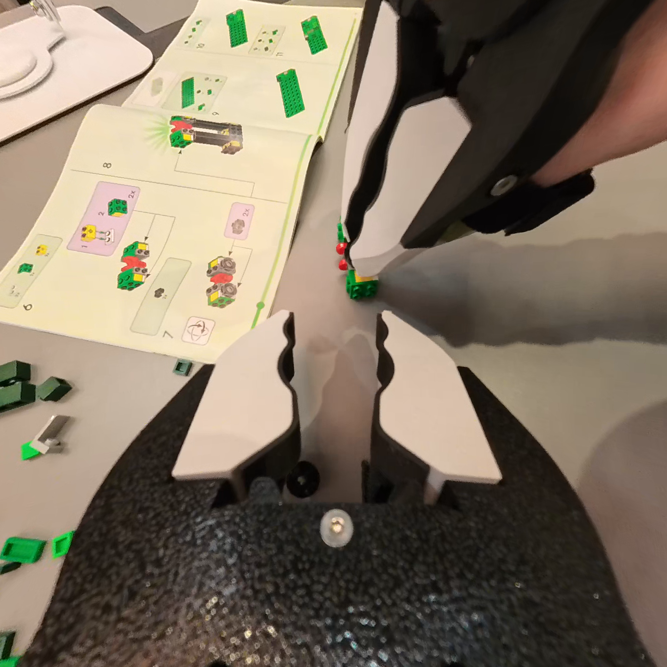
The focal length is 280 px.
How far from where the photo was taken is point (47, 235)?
0.625 ft

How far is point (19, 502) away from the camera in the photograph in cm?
13.3

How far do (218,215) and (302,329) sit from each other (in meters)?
0.103

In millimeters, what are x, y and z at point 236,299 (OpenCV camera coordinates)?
(-60, -21, 173)

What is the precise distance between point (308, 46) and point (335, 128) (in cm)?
12.0

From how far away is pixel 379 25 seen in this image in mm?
95

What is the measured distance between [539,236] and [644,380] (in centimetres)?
10.3

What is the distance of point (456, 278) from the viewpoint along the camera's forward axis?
0.587ft

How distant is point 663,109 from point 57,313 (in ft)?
0.887

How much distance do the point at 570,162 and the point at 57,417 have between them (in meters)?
0.235

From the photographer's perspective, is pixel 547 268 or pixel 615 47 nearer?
pixel 615 47

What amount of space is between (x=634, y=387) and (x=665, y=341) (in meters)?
0.038

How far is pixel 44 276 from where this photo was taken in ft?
0.588

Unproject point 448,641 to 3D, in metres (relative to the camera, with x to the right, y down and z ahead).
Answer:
(0.016, 0.042, 0.038)

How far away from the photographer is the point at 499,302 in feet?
0.564

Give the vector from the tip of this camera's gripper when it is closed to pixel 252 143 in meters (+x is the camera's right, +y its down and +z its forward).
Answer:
(-0.059, -0.128, 0.058)

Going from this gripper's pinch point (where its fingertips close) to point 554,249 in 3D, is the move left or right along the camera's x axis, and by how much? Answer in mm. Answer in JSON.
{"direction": "right", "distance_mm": 147}

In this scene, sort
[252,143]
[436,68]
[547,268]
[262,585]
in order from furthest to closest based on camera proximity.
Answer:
[252,143]
[547,268]
[436,68]
[262,585]

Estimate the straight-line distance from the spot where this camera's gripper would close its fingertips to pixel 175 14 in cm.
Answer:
40.6

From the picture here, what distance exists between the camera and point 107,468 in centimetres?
13.9

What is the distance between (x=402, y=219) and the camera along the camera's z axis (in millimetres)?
98

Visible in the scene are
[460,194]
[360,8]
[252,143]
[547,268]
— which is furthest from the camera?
[360,8]

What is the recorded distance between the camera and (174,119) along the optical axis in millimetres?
211

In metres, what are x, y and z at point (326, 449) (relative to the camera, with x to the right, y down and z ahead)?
(-0.003, 0.059, 0.142)

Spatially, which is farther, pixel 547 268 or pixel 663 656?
pixel 547 268

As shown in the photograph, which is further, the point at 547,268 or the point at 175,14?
the point at 175,14

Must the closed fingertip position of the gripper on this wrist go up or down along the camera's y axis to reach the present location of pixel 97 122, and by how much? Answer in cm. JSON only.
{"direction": "up", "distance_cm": 15.0}
